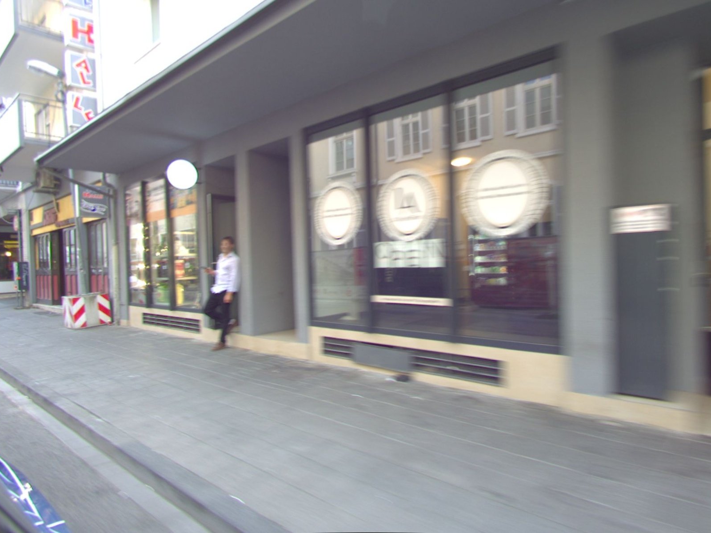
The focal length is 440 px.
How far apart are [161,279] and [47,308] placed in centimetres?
751

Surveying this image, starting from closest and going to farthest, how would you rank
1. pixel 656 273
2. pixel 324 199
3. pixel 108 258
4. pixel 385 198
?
pixel 656 273, pixel 385 198, pixel 324 199, pixel 108 258

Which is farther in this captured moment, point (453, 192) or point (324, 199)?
point (324, 199)

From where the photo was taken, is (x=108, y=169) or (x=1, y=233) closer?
(x=108, y=169)

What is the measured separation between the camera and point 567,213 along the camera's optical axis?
12.6 ft

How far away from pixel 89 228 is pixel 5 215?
10.5 m

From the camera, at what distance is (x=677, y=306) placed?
11.0ft

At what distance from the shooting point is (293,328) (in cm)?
759

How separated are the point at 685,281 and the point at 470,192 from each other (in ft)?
6.42

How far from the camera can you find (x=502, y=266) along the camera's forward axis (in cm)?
416

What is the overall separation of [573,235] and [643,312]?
0.80m

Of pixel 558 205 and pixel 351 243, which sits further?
pixel 351 243

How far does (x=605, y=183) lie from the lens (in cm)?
354

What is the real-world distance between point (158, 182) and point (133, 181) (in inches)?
50.7

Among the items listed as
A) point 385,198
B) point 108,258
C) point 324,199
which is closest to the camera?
point 385,198

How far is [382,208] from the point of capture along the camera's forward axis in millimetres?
5187

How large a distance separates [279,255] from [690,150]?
5.61 meters

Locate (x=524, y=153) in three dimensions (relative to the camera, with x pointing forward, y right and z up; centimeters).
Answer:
(405, 156, 101)

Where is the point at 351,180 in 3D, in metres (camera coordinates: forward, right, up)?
(6.78, -0.05, 1.28)

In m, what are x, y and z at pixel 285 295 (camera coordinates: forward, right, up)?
(7.50, -1.18, -0.47)

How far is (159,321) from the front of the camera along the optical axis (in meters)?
9.96

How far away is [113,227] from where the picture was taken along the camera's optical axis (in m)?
10.8

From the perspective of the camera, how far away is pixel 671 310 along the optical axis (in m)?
3.36
